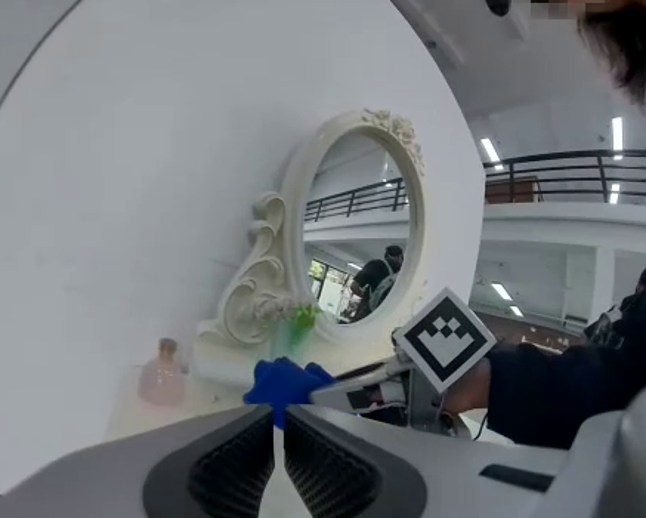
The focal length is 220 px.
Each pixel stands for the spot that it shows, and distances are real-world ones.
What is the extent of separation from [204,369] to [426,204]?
80.4 centimetres

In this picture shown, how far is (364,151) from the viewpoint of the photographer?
24.91 inches

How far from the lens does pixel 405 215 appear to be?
0.77 metres

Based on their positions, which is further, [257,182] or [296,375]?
[257,182]

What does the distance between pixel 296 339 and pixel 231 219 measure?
0.934ft

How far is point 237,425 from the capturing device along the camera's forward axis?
66 mm

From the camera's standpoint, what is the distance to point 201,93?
0.39m

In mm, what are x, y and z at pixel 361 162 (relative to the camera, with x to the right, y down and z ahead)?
(112, -276, 628)

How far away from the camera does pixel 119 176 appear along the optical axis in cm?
31.5

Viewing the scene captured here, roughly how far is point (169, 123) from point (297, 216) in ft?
1.09

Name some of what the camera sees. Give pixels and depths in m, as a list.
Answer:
- cloth [286,381]: 0.230 m

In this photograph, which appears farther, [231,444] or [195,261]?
[195,261]

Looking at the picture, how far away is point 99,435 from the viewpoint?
245 millimetres

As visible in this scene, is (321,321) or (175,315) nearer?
(175,315)

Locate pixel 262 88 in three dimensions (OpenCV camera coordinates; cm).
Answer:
(-12.6, -40.9, 46.0)

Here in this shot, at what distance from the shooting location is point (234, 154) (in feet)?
1.46

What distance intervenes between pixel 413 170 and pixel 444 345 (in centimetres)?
69.4

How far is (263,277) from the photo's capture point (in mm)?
442
